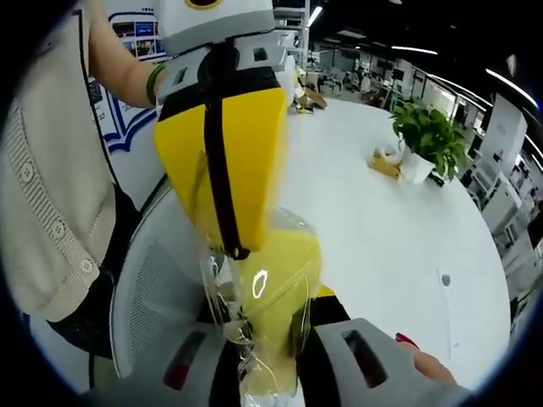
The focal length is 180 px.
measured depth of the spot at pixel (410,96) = 3.459m
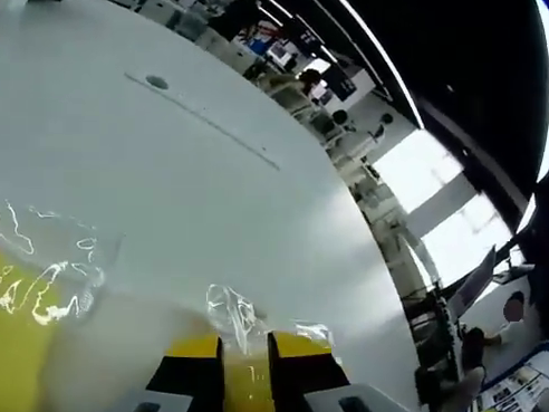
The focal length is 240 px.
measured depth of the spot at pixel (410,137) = 4.947m
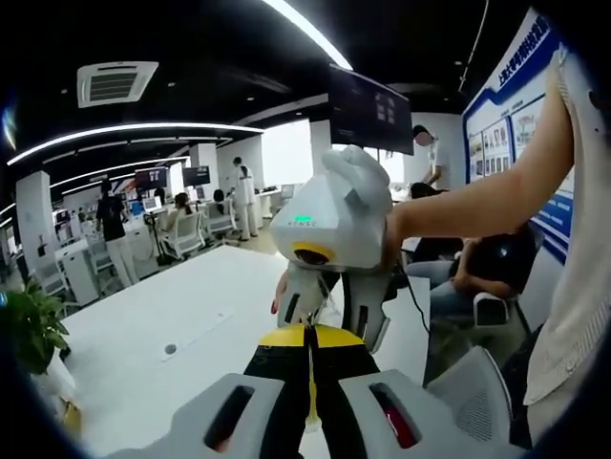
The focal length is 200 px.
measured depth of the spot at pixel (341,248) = 0.117m
